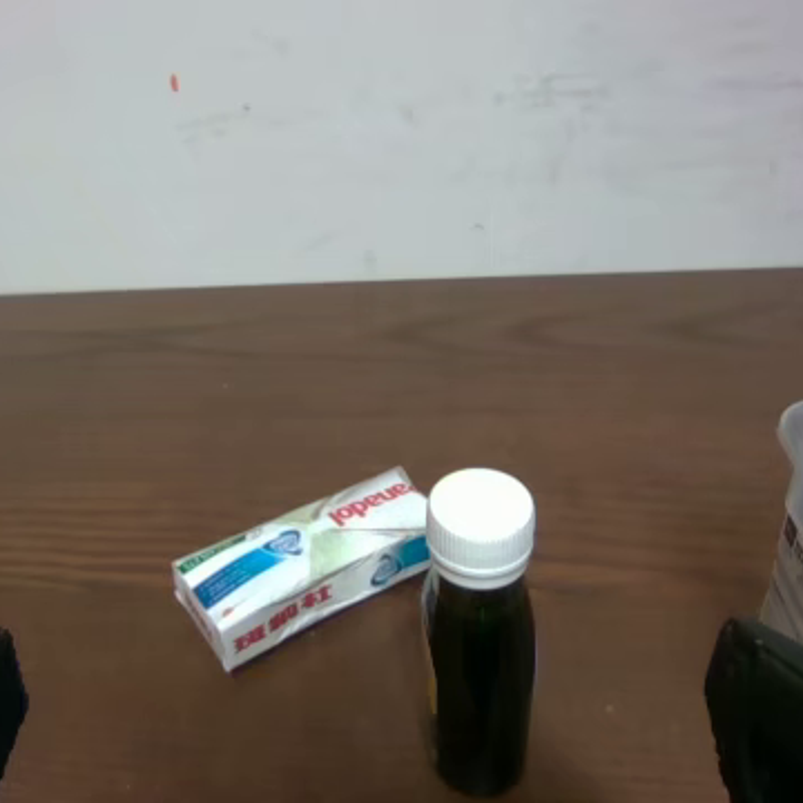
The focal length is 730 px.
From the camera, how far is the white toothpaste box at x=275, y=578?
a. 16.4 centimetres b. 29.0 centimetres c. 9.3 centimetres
b

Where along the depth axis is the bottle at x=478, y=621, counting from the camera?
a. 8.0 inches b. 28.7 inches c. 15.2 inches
a

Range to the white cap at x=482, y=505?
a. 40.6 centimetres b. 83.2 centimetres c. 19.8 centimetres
c

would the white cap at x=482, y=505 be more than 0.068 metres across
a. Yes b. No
b

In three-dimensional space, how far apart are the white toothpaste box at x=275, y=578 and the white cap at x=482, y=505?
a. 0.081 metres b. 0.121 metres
b

